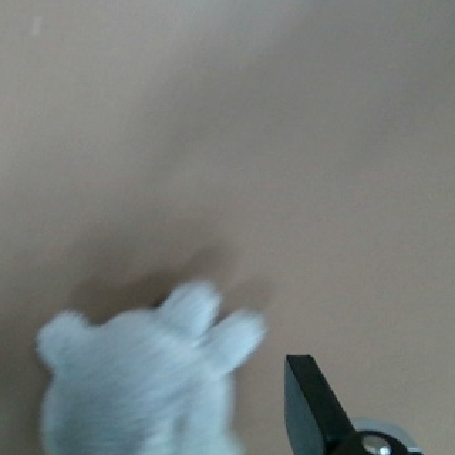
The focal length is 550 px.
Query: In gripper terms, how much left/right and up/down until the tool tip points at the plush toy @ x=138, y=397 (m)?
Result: Right 0.00 m, down 0.05 m.
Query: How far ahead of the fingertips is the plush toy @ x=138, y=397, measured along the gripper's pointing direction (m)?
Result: 0.07 m.
